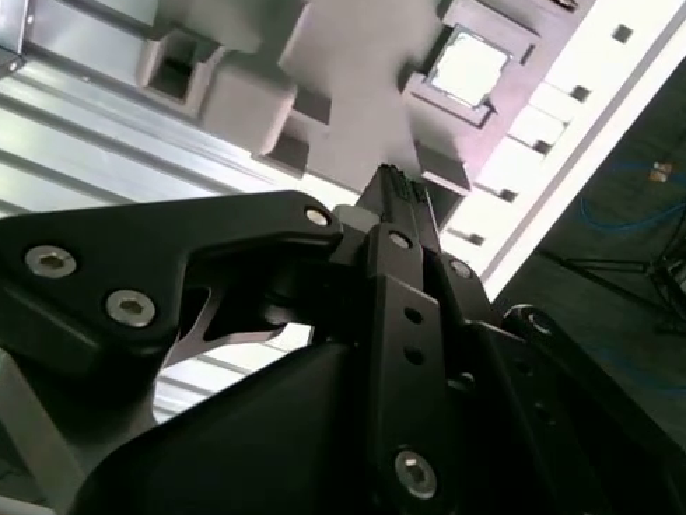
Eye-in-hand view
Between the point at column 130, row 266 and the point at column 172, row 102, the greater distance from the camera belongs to the point at column 172, row 102.
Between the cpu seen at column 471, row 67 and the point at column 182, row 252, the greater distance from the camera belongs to the cpu seen at column 471, row 67.
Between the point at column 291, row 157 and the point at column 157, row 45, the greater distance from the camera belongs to the point at column 291, row 157.
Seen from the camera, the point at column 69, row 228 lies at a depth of 8.2 cm.
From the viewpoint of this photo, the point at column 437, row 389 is 8.2 cm away.
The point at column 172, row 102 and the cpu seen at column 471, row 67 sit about 16.7 cm from each other.
